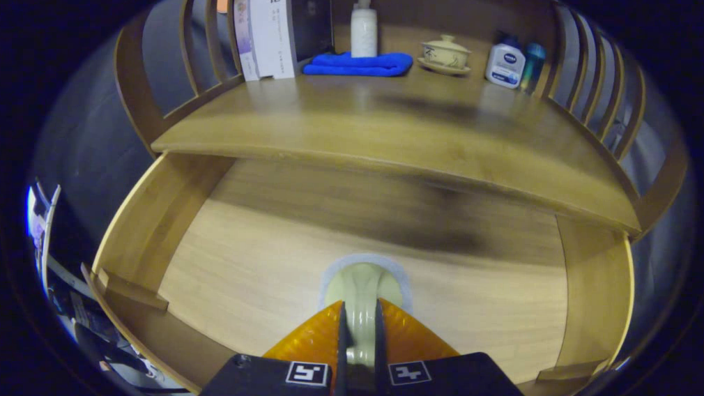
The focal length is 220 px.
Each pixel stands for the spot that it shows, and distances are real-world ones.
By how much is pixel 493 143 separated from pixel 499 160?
0.073 feet

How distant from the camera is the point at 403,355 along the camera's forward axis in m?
0.069

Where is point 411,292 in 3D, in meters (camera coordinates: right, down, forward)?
(0.052, 0.095, 0.177)

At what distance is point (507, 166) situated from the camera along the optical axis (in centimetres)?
12.0

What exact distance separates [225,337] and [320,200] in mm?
204

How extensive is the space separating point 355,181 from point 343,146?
143 millimetres

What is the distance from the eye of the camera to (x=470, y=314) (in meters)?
0.155

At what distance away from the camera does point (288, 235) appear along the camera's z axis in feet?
0.749

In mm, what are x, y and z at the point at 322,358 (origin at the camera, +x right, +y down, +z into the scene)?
(-14, 75, 69)

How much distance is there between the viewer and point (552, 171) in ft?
0.397

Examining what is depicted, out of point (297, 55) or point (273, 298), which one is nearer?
point (273, 298)

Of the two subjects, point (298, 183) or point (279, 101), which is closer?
point (279, 101)

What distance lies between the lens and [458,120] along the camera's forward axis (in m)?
0.161

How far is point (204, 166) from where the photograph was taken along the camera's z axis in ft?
0.843

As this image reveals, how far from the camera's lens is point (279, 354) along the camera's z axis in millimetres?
69

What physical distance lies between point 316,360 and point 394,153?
0.129m

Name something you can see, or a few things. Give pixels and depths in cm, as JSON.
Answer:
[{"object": "worktop", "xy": [399, 134], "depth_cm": 14.4}]
